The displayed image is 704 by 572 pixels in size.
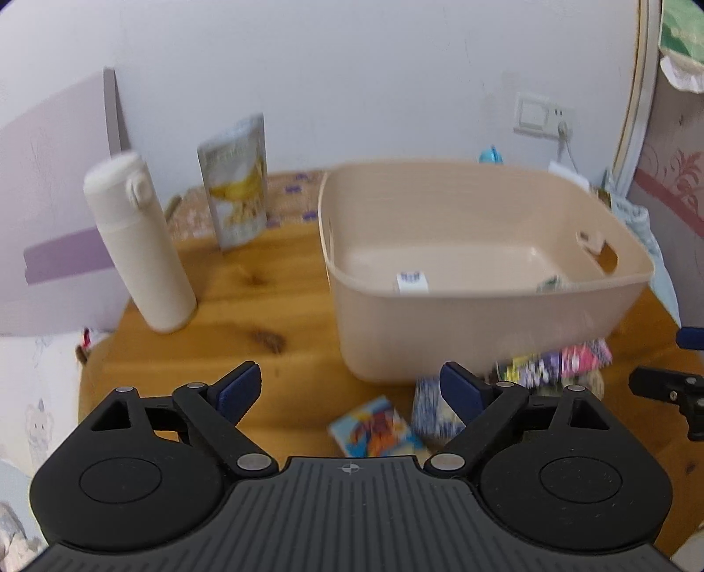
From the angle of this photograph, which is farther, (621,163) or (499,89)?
(621,163)

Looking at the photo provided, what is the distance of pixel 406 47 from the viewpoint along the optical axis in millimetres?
463

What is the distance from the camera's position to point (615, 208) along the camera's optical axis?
0.519 meters

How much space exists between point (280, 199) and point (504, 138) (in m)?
0.489

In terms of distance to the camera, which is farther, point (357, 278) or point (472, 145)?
point (472, 145)

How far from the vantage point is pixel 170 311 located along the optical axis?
0.977 ft

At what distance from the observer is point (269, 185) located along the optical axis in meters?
0.561

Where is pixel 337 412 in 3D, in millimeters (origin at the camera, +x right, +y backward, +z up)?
(-12, -249, -99)

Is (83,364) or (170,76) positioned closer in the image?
(170,76)

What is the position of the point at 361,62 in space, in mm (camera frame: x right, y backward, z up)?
(15, -476, 396)

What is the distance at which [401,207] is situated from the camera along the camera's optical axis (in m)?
0.360

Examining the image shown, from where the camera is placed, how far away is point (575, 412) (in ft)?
0.254

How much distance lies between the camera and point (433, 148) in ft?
1.994

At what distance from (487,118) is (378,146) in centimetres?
24.2

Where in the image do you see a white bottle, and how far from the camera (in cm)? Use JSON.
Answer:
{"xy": [141, 242], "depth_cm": 24.0}

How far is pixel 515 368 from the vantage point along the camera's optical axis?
9.03 inches

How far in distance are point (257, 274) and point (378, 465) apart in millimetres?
341

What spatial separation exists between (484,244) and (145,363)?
0.418 m

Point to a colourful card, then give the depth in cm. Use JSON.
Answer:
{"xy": [374, 427], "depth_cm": 21.8}
